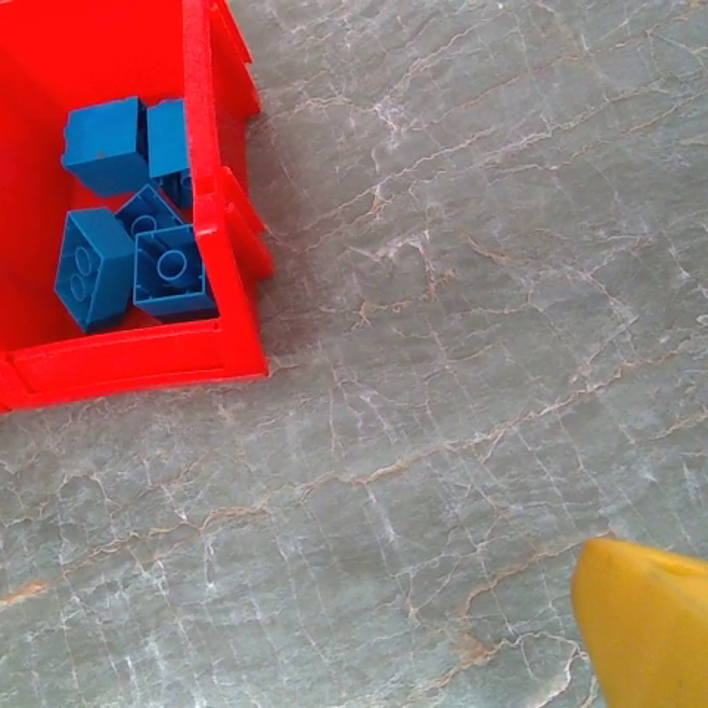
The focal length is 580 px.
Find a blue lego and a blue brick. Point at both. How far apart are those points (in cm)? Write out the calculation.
Blue lego: pixel (105, 133), depth ≈ 27.4 cm
Blue brick: pixel (170, 283), depth ≈ 25.0 cm
Gap in the image plane ≈ 8.3 cm
Depth gap = 27.4 - 25.0 = 2.4 cm
Total distance = √(gap in the image plane² + depth gap²) = √(8.3² + 2.4²) = 8.6 cm
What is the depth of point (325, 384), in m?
0.250
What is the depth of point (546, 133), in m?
0.252
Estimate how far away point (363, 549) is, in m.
0.229
